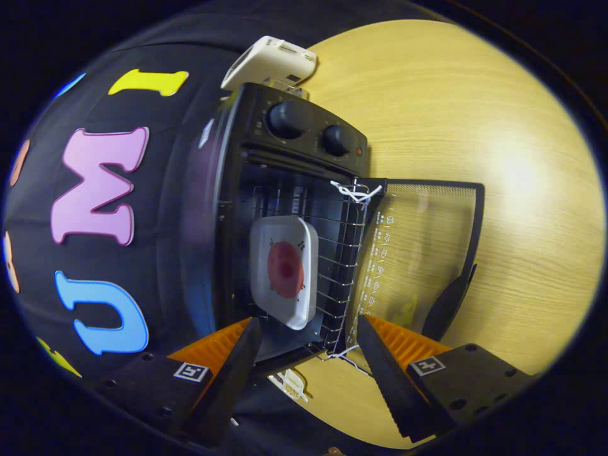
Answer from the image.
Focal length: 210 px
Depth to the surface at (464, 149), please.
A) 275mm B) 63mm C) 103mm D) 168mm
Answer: D) 168mm
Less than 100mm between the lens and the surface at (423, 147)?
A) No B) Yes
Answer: A) No
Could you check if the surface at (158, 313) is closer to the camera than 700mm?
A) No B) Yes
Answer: B) Yes
